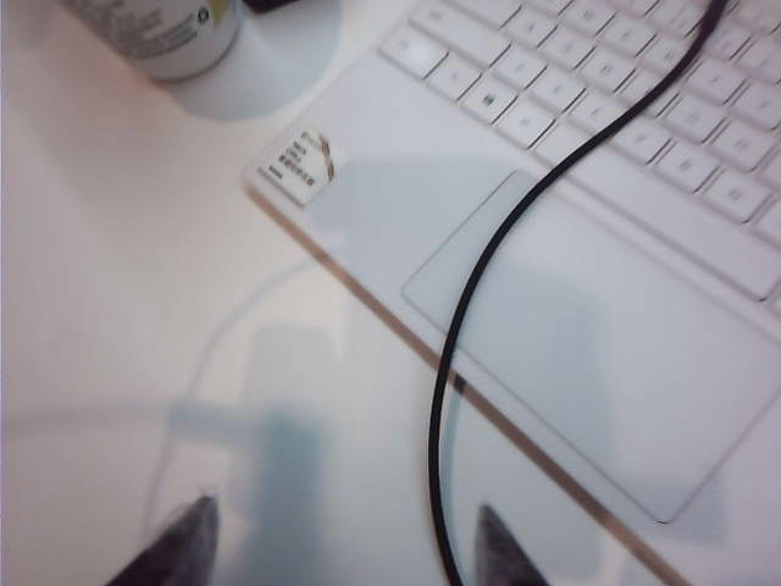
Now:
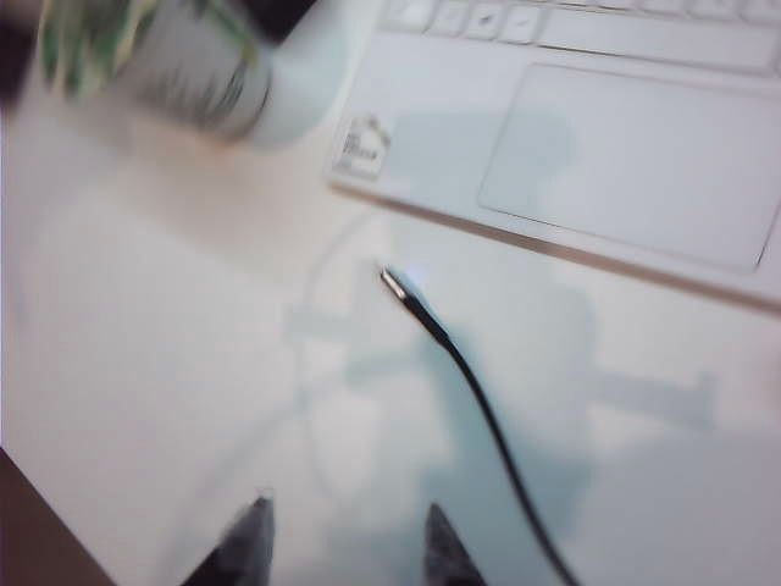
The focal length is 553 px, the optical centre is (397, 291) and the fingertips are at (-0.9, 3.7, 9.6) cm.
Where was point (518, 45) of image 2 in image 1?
[513, 145]
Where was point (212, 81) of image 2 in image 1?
[162, 8]
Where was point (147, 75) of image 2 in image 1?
out of view
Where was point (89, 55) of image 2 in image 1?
out of view
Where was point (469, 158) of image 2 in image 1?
[411, 238]
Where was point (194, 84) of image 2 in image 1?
[135, 3]
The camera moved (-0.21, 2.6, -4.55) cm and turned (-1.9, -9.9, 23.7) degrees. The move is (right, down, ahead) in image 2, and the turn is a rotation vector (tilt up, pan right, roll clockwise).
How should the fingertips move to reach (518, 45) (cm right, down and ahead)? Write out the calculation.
In image 1: (513, 145)
Lens distortion: small
Corrected for the turn = (513, 145) rotated by (1.9, 9.9, -23.7) degrees = (539, 63)
Shift in x = 539 - 518 = 21 px
Pixels from centre = 539 - 397 = 142 px
Depth = (focal length · move right - pixels from centre · move ahead) / shift = (553 · (-0.21) - 142 · (-4.55)) / 21 = (-116.13 - (-646.1)) / 21 = 529.97 / 21 = 25.2 cm
Right of the camera ≈ 5.4 cm
Down from the camera ≈ -11.1 cm
From the fingertips = (right, down, depth) - fingertips = (5.4, -11.1, 25.2) - (-0.9, 3.7, 9.6) = (6.3, -14.8, 15.6) cm
Between the fingers? no
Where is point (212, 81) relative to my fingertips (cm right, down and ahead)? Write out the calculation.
In image 1: (162, 8)
Lens distortion: small
Corrected for the turn = (162, 8) rotated by (1.9, 9.9, -23.7) degrees = (173, 100)
Shift in x = 173 - 212 = -39 px
Pixels from centre = 173 - 397 = -224 px
Depth = (focal length · move right - pixels from centre · move ahead) / shift = (553 · (-0.21) - (-224) · (-4.55)) / (-39) = (-116.13 - 1019.2) / (-39) = -1135.33 / (-39) = 29.1 cm
Right of the camera = (x - centre x) · depth / focal length = (212 - 397) · 29.1 / 553 = -9.7 cm
Down from the camera = (y - centre y) · depth / focal length = (81 - 291) · 29.1 / 553 = -11.1 cm
From the fingertips = (right, down, depth) - fingertips = (-9.7, -11.1, 29.1) - (-0.9, 3.7, 9.6) = (-8.8, -14.8, 19.5) cm
Between the fingers? no
